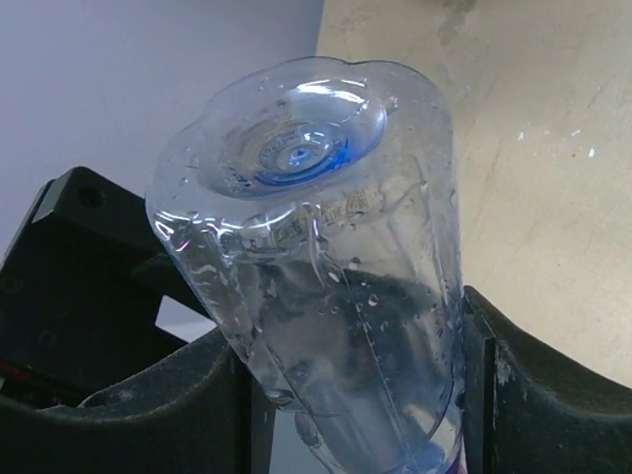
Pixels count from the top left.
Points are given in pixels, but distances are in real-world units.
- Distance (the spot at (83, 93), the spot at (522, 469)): 72.9 centimetres
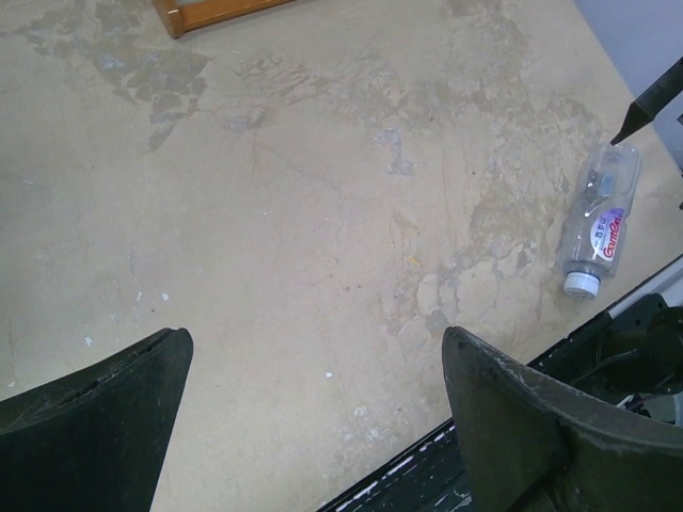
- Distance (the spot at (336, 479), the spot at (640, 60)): 63.6 centimetres
